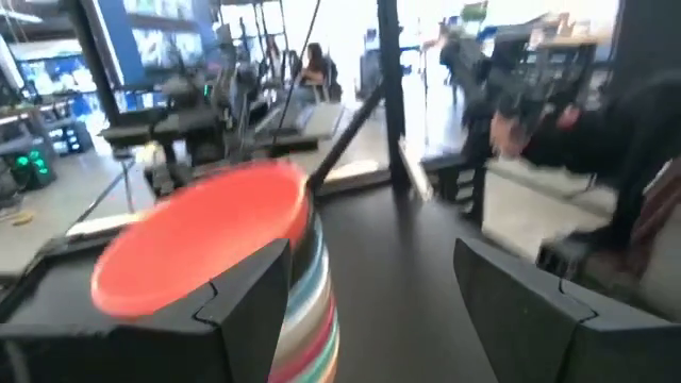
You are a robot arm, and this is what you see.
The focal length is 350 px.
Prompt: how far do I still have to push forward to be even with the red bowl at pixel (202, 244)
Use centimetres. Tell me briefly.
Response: Around 15.3 centimetres forward.

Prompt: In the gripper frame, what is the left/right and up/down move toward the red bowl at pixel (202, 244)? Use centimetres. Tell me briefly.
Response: Shift 12.6 centimetres to the left and 7.8 centimetres down.

